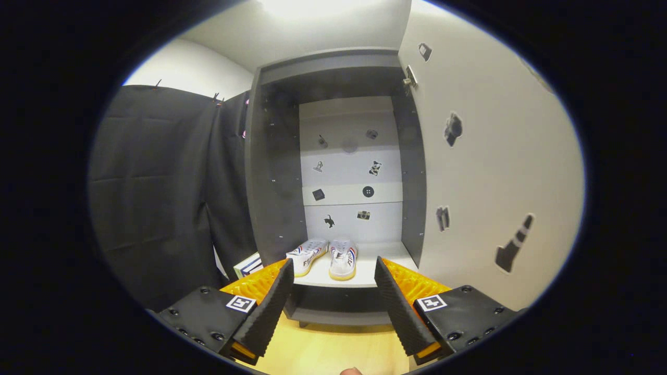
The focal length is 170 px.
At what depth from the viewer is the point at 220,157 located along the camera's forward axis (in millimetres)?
794

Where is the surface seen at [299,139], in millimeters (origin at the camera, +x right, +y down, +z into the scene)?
(-141, -233, 589)

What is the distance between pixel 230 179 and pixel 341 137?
685mm

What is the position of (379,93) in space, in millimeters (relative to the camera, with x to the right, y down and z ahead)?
(142, -403, 484)

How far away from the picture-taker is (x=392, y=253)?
1.560 feet

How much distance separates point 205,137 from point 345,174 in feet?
3.139

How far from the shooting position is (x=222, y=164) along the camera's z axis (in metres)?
0.799

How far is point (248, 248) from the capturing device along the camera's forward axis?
2.724 ft

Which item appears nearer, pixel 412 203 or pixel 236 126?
pixel 412 203

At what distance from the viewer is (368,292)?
0.525 metres

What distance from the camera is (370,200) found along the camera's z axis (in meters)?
0.572

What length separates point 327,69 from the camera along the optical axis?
296 millimetres

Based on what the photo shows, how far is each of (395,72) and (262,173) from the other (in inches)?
17.44

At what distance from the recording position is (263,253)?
0.325 m

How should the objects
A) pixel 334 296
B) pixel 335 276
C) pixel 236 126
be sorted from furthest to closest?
pixel 236 126 → pixel 334 296 → pixel 335 276

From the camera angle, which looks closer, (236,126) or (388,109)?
(388,109)

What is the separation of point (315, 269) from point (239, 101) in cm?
115.6

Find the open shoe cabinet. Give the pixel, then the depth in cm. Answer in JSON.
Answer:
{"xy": [276, 208], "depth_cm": 40.9}
